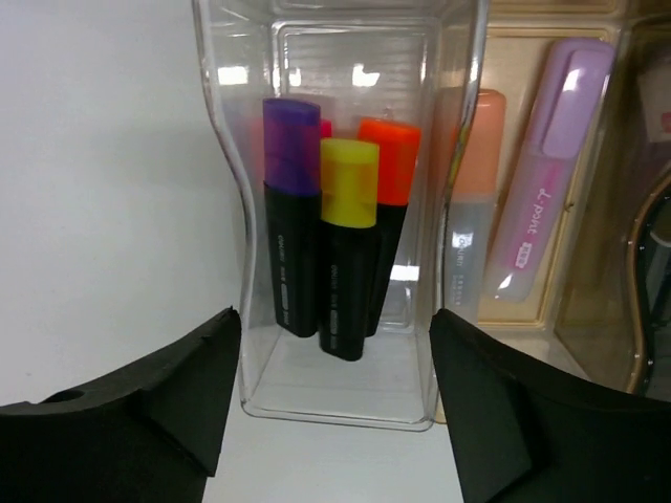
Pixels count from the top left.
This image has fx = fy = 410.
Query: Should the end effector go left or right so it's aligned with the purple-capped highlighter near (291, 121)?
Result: left
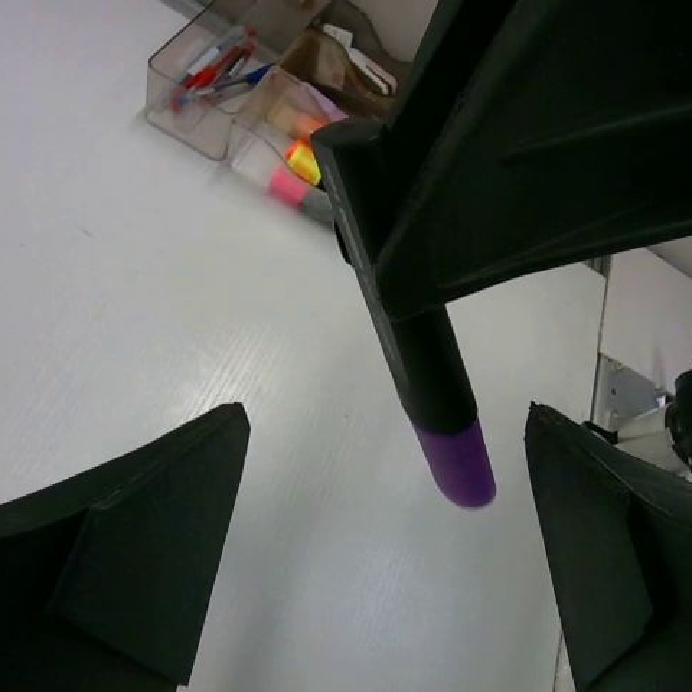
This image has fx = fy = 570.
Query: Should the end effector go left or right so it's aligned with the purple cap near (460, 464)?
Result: right
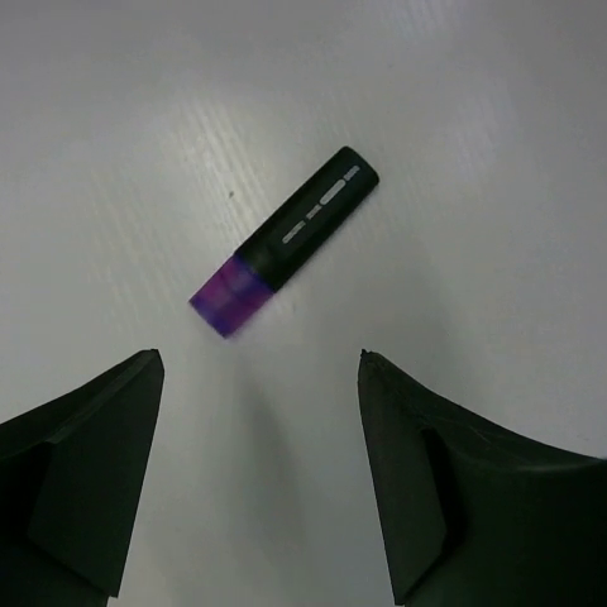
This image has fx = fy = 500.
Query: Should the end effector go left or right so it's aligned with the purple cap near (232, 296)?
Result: left
